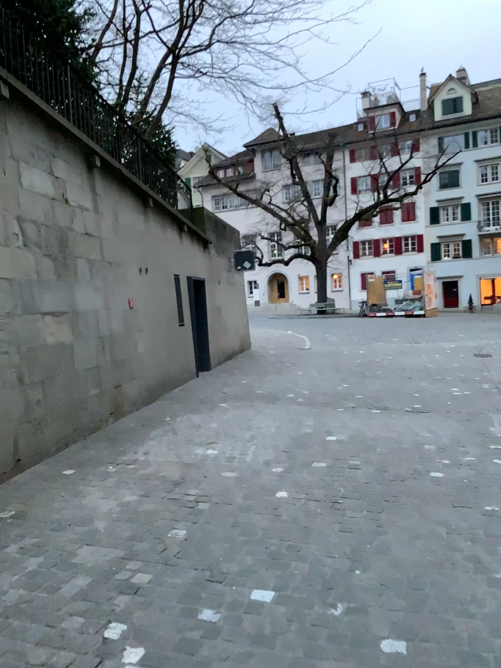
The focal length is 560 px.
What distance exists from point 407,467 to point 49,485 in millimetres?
2725

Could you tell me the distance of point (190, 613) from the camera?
2379 millimetres

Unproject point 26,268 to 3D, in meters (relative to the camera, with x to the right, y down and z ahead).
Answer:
(-1.96, -0.51, 4.91)

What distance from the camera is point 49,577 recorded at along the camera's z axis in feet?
8.98

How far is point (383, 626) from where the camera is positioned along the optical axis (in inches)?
89.2

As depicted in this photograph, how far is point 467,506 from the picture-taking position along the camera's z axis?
3.55m

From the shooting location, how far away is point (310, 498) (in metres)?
3.74

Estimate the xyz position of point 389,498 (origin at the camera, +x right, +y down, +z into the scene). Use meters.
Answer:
(0.93, 1.14, 3.71)

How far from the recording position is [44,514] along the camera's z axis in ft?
11.7

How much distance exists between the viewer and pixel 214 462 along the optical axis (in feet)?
15.2

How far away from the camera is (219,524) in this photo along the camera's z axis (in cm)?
333

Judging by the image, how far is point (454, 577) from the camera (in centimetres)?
265

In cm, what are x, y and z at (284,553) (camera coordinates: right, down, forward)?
(18, 119, 294)

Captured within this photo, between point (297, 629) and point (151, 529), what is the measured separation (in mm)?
1272

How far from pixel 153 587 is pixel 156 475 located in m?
1.70

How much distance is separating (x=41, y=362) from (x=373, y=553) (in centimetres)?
335
